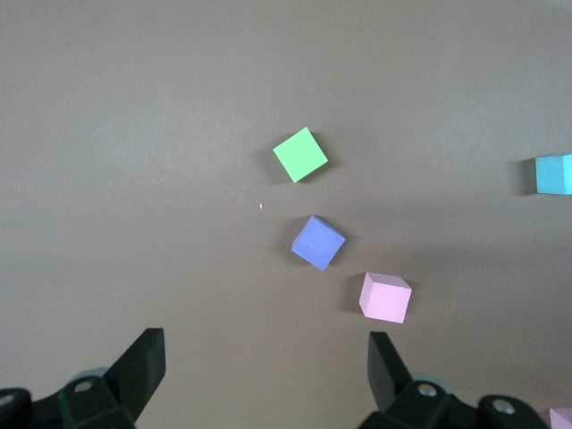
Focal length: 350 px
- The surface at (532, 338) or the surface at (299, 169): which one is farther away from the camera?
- the surface at (532, 338)
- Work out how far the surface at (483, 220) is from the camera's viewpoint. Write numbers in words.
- fifty-nine centimetres
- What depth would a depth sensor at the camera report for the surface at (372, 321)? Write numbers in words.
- sixty-two centimetres
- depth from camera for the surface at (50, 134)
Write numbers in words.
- fifty-nine centimetres
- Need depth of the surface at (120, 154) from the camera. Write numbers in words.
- fifty-nine centimetres
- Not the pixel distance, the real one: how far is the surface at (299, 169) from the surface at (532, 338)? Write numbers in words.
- fifty-one centimetres
